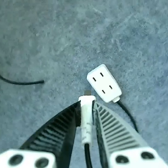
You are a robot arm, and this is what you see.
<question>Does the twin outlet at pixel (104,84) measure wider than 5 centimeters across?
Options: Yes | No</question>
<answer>No</answer>
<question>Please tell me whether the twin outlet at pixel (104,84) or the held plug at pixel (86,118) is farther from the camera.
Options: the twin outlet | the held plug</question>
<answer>the twin outlet</answer>
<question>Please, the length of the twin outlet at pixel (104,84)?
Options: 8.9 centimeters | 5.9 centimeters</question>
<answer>5.9 centimeters</answer>
